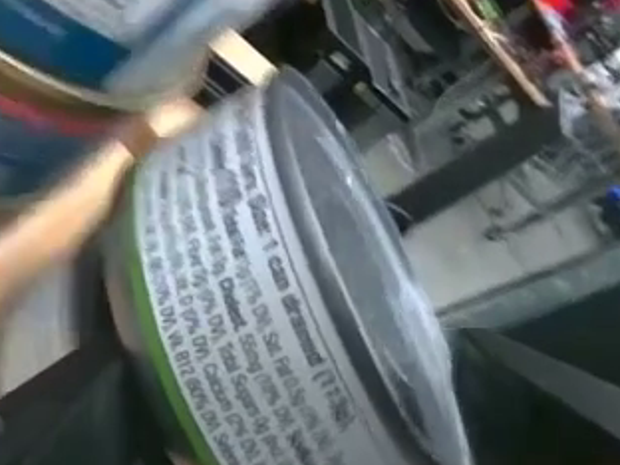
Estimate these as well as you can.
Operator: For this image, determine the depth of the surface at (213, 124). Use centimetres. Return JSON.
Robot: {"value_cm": 10.6}
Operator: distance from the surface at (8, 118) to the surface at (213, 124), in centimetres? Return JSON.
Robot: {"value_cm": 3.8}
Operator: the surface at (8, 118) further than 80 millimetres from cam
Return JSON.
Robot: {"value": true}
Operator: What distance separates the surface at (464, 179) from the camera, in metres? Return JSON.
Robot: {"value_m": 2.031}
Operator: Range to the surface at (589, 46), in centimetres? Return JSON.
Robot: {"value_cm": 377.5}
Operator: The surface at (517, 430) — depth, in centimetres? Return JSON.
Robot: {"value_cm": 8.9}
